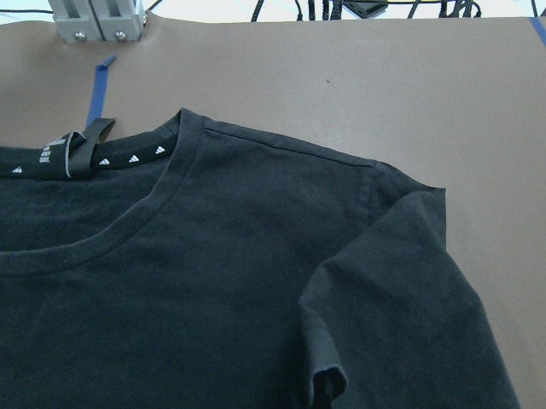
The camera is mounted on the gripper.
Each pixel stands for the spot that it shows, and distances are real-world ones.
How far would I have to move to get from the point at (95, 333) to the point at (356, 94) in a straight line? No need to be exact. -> Around 26 centimeters.
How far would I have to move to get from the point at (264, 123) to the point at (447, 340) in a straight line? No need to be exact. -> Around 19 centimeters.
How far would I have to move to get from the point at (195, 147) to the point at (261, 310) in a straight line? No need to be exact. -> Around 12 centimeters.
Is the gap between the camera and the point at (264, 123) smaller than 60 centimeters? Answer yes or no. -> Yes.
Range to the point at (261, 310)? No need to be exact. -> Around 23 centimeters.
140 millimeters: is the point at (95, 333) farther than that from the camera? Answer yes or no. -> Yes.
